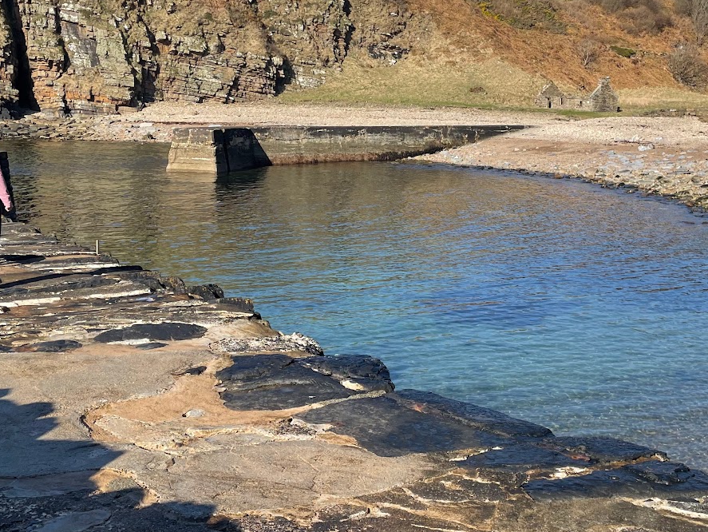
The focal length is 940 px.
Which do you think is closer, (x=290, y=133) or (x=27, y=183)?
(x=27, y=183)

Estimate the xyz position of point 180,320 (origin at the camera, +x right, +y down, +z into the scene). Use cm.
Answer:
(-135, 42, 753)

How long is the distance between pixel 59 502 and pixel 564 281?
37.3 ft

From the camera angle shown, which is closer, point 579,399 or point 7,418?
point 7,418

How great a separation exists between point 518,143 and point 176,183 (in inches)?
597

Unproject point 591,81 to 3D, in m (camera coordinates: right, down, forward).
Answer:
(16.33, -12.65, 63.36)

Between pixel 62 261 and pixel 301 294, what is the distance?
4.40m

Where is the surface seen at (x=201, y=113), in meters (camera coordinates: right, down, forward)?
(-8.62, -8.65, 53.67)

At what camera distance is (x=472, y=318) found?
12231 mm

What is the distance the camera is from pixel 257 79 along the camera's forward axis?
58086mm

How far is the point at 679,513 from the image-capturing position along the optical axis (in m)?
4.24

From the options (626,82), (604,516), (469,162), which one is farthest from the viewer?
(626,82)

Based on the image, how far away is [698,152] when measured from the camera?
30.7 meters

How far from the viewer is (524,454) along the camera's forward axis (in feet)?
16.4

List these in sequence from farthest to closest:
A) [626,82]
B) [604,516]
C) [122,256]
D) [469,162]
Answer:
[626,82], [469,162], [122,256], [604,516]

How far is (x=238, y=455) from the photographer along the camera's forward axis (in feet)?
15.5

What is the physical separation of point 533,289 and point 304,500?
33.5 ft

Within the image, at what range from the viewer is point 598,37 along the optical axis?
70.1 m

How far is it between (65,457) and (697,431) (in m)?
5.44

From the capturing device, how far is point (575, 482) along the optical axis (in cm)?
460

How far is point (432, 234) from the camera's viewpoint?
64.6ft

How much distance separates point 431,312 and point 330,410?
281 inches

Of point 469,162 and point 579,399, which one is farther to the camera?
point 469,162
